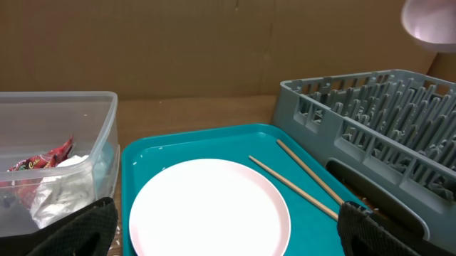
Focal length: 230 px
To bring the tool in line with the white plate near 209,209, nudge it left.
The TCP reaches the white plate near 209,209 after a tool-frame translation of 0.02m left, 0.15m down and 0.15m forward.
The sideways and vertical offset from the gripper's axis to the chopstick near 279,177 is 0.08m right and 0.15m down.
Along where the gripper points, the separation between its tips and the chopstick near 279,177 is 0.22m.
